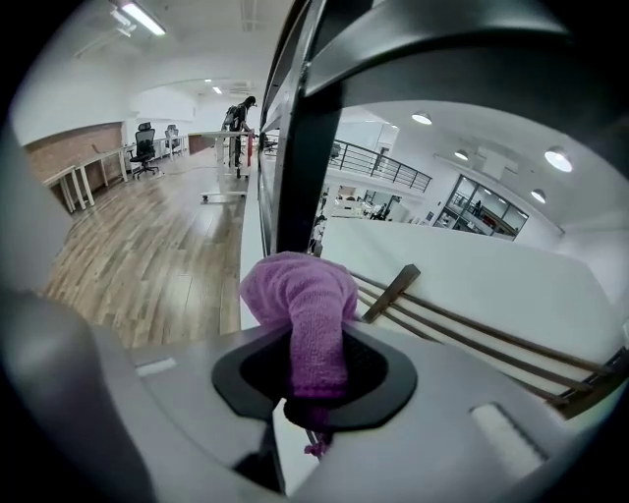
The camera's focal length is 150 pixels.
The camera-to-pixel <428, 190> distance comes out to 5.9 m.
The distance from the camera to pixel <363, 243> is 2.2 m.
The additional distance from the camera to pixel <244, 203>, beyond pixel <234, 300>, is 0.9 m.
